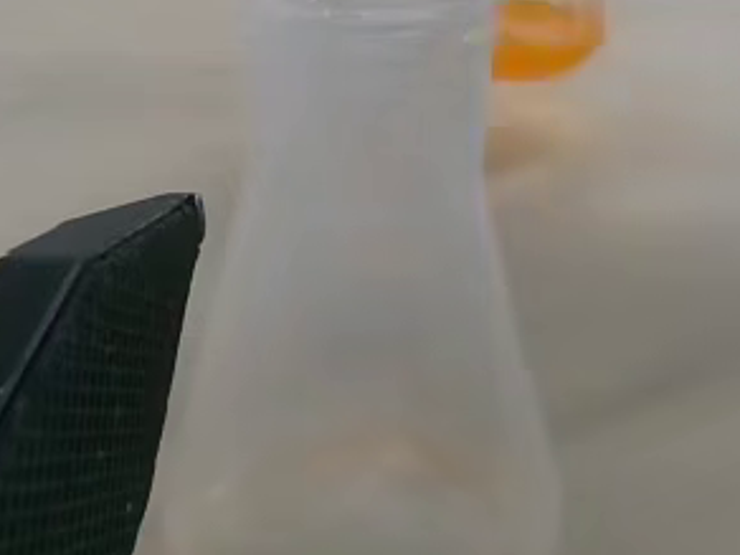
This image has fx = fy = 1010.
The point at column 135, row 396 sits 8.5 cm from the camera.
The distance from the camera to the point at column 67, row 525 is 7.2 cm.
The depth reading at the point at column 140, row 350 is 8.6 cm.
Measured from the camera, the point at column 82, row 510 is 7.4 cm away.
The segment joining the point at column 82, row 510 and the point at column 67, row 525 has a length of 0.2 cm.
